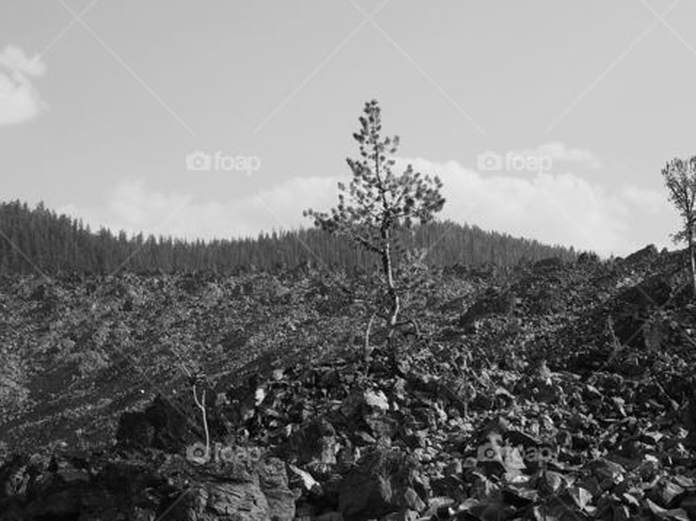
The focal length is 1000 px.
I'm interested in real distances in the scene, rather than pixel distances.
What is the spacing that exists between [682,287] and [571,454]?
18.5m

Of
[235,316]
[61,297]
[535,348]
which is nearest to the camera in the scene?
[535,348]

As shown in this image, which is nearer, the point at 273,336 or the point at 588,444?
the point at 588,444

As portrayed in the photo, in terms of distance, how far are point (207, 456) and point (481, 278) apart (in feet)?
168

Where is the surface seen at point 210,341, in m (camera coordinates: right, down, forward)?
(-8.21, 4.92, 62.47)

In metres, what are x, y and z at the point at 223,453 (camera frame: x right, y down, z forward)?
(-2.61, 4.13, 21.97)

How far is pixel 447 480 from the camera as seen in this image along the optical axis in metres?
20.2

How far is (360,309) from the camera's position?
207 feet

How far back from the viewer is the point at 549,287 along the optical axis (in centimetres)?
5109

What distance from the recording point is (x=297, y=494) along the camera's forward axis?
66.7ft

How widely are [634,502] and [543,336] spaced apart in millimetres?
20476

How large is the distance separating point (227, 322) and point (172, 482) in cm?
4732

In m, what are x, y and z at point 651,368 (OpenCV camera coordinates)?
(8.64, 3.11, 27.66)

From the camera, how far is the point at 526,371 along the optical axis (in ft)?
94.9

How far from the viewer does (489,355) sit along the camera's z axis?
3144 centimetres

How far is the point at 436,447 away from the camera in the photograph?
890 inches

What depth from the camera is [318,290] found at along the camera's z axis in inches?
2899

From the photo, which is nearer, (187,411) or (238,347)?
(187,411)

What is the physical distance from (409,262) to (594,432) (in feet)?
53.4

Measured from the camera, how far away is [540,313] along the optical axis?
4526cm

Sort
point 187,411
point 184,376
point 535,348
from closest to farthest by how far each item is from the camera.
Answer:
point 187,411 < point 535,348 < point 184,376

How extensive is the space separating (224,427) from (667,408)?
10.9 metres

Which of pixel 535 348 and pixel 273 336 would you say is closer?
pixel 535 348
